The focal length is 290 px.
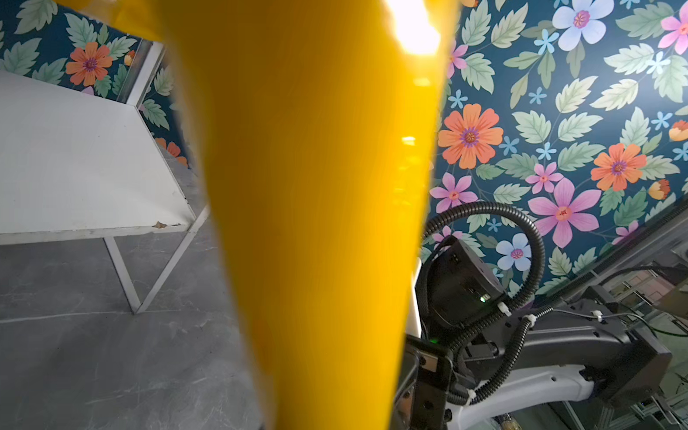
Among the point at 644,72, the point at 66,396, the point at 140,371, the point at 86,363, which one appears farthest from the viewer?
the point at 644,72

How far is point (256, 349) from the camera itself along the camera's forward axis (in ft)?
0.210

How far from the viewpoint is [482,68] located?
1.812 ft

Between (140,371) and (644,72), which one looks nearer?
(140,371)

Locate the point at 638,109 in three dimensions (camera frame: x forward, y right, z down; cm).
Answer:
(53.9, 52.9, -17.9)

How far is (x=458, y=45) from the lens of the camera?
0.544 m

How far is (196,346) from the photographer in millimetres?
397

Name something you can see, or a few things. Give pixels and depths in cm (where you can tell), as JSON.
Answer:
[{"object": "pack", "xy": [316, 168]}, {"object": "shelf", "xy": [44, 147], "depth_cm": 25.1}]

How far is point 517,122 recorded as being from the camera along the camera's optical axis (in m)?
0.576

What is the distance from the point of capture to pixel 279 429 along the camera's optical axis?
6.5 cm

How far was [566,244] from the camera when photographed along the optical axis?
0.644 metres

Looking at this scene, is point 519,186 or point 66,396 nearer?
point 66,396

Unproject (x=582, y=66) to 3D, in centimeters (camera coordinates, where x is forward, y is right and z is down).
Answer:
(52.8, 42.4, -24.9)

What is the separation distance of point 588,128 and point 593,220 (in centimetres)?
17.9

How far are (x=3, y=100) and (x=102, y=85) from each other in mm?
401

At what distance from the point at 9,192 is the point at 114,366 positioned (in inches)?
8.19

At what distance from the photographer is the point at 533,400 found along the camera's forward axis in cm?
40.3

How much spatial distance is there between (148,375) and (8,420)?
0.367 ft
